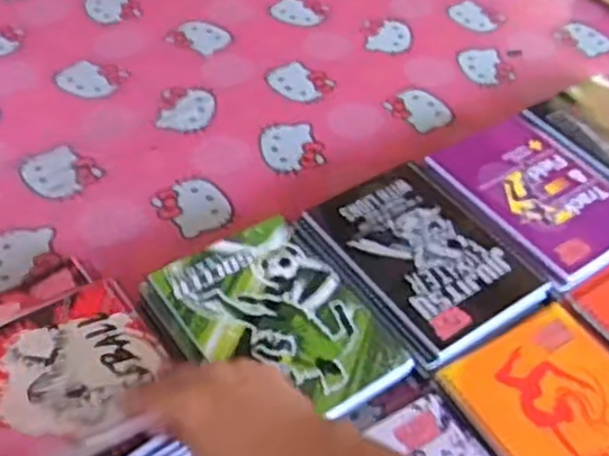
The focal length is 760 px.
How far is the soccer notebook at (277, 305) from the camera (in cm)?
66.2
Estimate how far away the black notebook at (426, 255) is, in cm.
72.6
